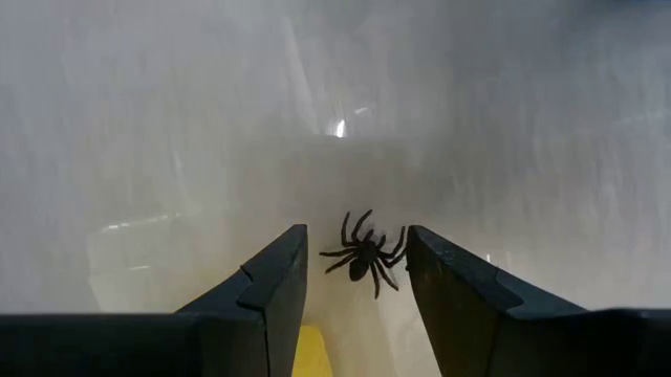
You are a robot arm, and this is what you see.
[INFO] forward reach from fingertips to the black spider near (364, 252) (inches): 0.6
